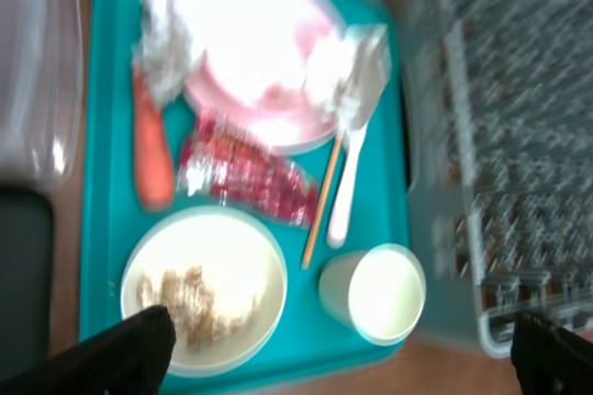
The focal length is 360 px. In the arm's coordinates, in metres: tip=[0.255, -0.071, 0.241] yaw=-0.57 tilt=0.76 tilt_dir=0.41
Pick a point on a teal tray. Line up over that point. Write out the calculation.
Teal tray: pixel (312, 349)
Going straight down, the gripper lands at: (212, 275)
Error right in the image ≈ 0.100 m
Error up in the image ≈ -0.074 m
Image right, in the arm's axes = (cos(yaw), sin(yaw)) = (cos(-0.57), sin(-0.57)) = (0.842, -0.540)
Image up, in the arm's axes = (-sin(yaw), cos(yaw)) = (0.540, 0.842)
Move = error right * image right + error up * image up = 0.100 * (0.842, -0.540) + (-0.074) * (0.540, 0.842) = (0.044, -0.116) m
New position = tip + move = (0.255, -0.071) + (0.044, -0.116) = (0.299, -0.187) m
Length of the move = sqrt(0.044^2 + (-0.116)^2) = 0.124 m
Lined up already (within 0.02 m)? 0.124 >= 0.02, so no
